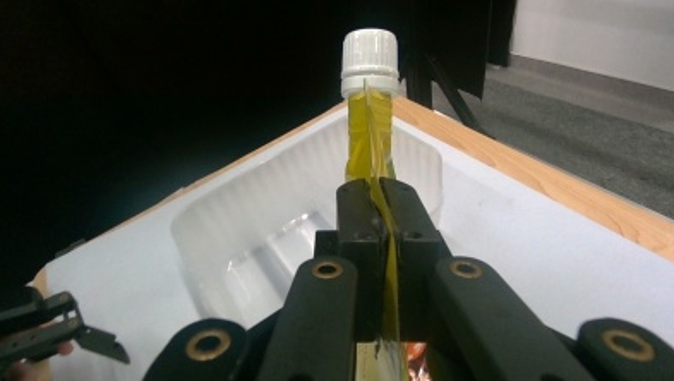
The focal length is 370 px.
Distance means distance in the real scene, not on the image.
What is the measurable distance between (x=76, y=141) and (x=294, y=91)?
73.5 centimetres

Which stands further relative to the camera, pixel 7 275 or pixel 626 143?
pixel 626 143

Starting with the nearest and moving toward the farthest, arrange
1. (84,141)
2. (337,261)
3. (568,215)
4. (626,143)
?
1. (337,261)
2. (568,215)
3. (84,141)
4. (626,143)

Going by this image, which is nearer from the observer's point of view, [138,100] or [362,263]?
[362,263]

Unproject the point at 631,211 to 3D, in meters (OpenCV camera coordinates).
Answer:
(0.302, 0.022, 0.376)

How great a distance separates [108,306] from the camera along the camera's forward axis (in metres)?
0.410

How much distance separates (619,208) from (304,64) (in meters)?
1.210

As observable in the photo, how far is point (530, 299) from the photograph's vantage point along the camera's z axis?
314 mm

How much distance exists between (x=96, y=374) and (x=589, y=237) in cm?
48.0

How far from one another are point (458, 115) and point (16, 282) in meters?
1.667

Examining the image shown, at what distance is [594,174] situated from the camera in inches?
48.11

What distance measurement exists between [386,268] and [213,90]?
4.278ft

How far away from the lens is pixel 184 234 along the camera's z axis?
34.8 cm

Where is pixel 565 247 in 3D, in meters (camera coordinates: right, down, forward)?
(0.211, 0.053, 0.341)

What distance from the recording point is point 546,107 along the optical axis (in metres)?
1.528

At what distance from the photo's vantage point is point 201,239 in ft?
1.222

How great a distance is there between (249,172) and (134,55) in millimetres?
934

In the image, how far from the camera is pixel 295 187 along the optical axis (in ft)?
1.363

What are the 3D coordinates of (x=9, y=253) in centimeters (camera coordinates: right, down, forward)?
(-101.0, 19.3, 115.2)

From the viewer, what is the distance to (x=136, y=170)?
1259mm

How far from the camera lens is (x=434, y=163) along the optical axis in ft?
1.154

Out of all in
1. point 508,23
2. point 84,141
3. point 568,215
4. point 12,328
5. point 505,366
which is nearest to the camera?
point 505,366
